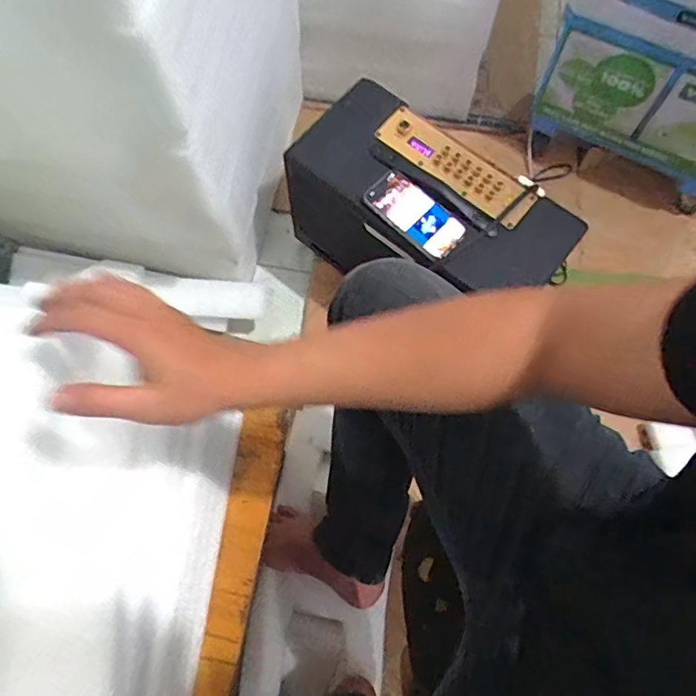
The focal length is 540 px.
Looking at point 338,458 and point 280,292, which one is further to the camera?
point 280,292

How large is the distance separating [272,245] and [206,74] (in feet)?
1.815

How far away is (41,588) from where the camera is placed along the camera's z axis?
1.457 ft

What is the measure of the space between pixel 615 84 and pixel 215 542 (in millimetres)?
1155

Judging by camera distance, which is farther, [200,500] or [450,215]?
[450,215]

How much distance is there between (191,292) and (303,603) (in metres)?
0.615

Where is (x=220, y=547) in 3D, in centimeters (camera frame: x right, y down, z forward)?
(-15.9, 24.9, 67.4)

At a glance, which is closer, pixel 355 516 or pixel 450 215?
pixel 355 516

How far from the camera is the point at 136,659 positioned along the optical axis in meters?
0.484

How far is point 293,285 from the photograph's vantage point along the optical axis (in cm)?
121.8

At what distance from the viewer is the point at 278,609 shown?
87.0 cm

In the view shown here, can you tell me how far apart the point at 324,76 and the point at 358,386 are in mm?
1247

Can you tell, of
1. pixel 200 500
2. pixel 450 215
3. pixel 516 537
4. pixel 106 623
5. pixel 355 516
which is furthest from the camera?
pixel 450 215

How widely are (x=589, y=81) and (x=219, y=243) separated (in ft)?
2.796

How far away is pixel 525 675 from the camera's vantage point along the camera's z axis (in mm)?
508

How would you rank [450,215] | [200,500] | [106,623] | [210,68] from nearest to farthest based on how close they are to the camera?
1. [106,623]
2. [200,500]
3. [210,68]
4. [450,215]

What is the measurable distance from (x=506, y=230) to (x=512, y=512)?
53.8 cm

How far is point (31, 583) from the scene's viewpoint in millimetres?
440

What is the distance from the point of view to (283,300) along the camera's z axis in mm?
1182

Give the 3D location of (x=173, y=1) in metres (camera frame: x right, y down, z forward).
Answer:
(-0.185, -0.367, 0.574)

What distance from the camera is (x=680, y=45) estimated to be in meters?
0.996

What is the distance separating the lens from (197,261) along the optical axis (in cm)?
104.3

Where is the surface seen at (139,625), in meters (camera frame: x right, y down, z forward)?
(-0.189, 0.252, 0.492)
